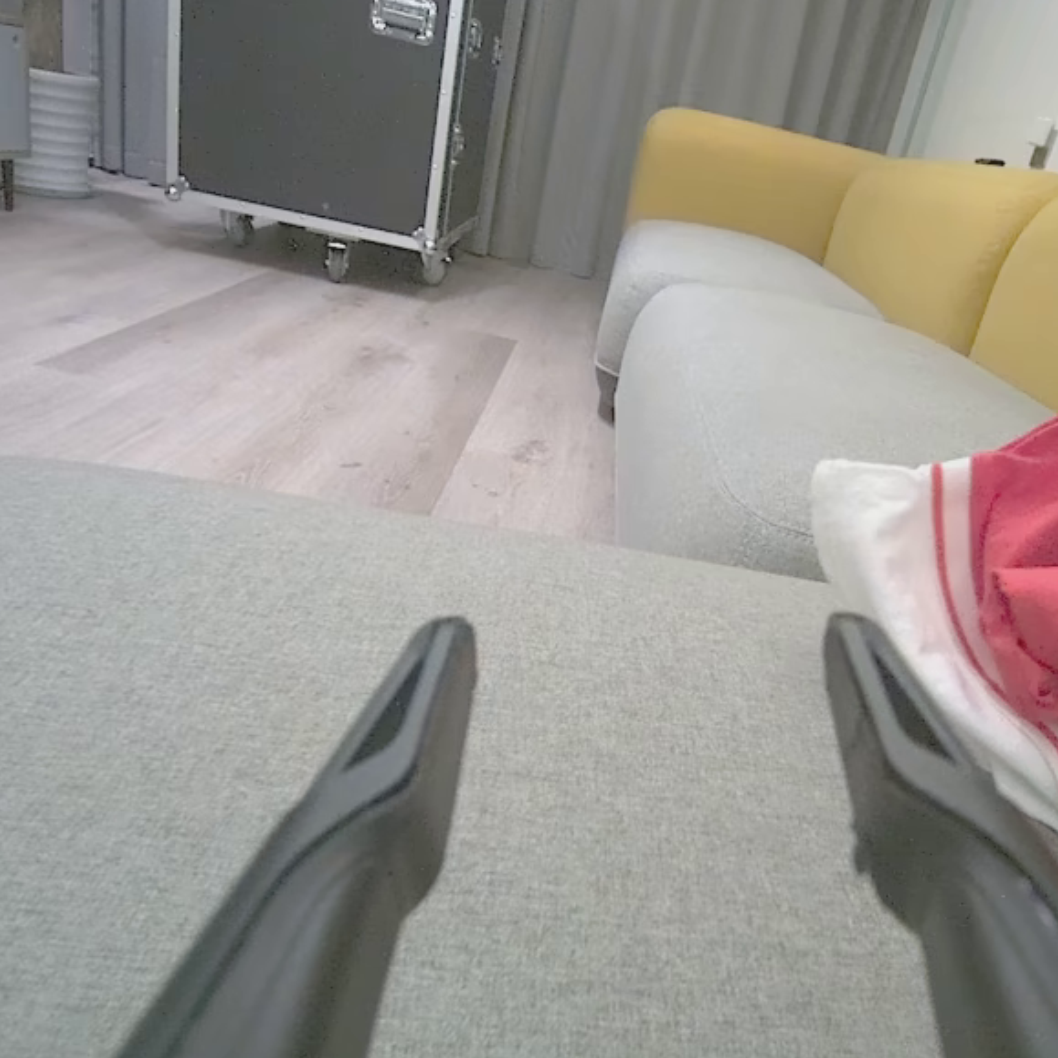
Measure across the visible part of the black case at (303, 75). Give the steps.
Actual size ≈ 71.7 cm
Edges: (177, 72), (462, 80)
Size in pixels = √((462 - 177)² + (80 - 72)²) = 285 px
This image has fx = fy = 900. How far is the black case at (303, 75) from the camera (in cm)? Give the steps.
Distance from the camera = focal length × actual size / size in pixels = 900 × 71.7 / 285 = 226.4 cm
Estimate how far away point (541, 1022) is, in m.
0.20
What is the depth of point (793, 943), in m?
0.23
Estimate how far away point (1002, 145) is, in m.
2.36
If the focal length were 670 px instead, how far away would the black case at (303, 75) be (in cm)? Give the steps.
Distance from the camera = focal length × actual size / size in pixels = 670 × 71.7 / 285 = 168.6 cm
